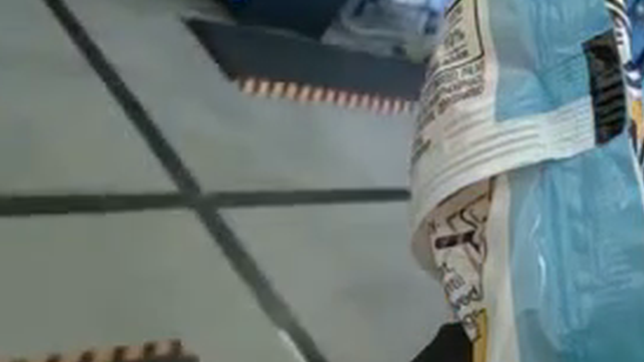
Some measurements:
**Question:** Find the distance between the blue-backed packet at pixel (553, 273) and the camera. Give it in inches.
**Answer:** 3.0 inches

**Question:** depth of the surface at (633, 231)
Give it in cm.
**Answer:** 7.4 centimeters

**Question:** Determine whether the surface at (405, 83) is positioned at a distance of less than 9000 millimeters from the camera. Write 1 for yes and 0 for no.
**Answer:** 1

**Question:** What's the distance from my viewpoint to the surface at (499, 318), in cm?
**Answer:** 7.7 centimeters

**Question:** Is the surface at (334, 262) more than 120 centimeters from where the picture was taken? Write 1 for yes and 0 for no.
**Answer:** 1

